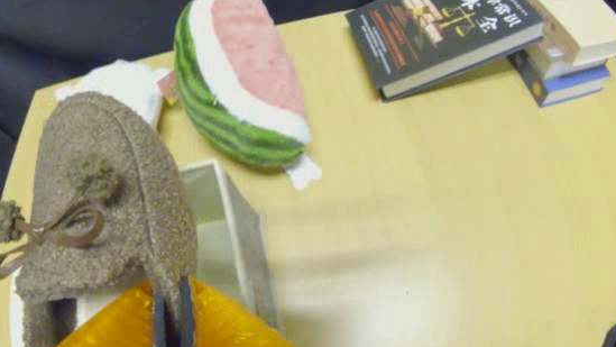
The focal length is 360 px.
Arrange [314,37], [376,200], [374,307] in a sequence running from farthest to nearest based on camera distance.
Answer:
[314,37]
[376,200]
[374,307]

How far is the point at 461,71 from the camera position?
18.02 inches

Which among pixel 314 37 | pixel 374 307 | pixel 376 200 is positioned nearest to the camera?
pixel 374 307

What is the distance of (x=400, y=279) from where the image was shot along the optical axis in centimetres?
37.8

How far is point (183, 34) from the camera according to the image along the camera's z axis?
414 millimetres

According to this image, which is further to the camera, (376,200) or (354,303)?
(376,200)

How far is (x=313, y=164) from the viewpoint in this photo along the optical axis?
0.467 m

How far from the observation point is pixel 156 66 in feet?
1.904

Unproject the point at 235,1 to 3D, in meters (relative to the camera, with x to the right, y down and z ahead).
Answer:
(-0.085, -0.262, 0.427)

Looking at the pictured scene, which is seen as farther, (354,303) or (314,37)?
(314,37)

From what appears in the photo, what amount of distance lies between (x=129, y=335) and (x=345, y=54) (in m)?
0.545

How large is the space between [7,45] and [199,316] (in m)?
0.836

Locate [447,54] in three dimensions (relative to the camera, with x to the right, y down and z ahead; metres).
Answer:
(0.200, -0.168, 0.441)

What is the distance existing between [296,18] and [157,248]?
0.710m

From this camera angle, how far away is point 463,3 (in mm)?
448

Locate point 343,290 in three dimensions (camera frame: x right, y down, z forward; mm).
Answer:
(48, 146, 381)

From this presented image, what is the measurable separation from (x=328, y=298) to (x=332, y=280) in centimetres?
2.4

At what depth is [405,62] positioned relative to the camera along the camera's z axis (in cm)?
46.6

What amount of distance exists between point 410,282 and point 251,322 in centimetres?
30.6

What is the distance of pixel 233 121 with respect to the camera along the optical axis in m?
0.387

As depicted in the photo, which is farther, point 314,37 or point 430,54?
point 314,37

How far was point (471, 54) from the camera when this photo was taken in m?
0.431

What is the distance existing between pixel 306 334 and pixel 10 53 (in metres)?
0.856
